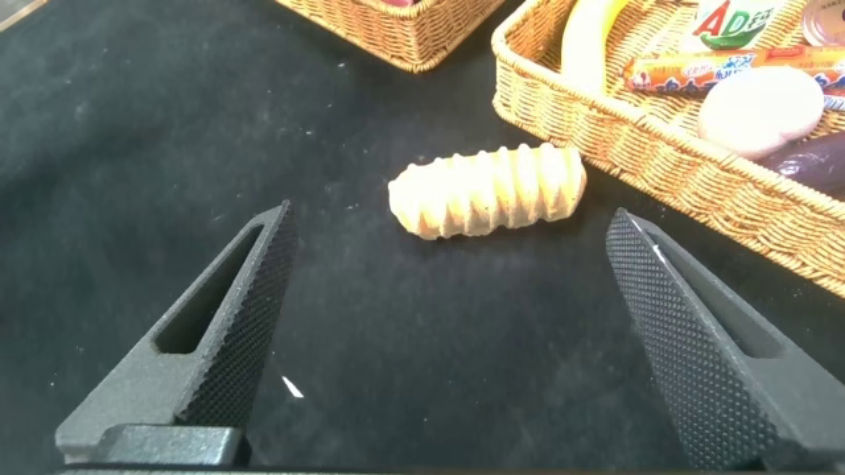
[request] To blur out the purple eggplant for privacy, which half of the image can stay sharp, left or right?
A) right B) left
[reply] B)
[request] If a spotlight crossed the photo starting at the left edge, would it light the purple eggplant before or after lighting the centre?
A) before B) after
[reply] B)
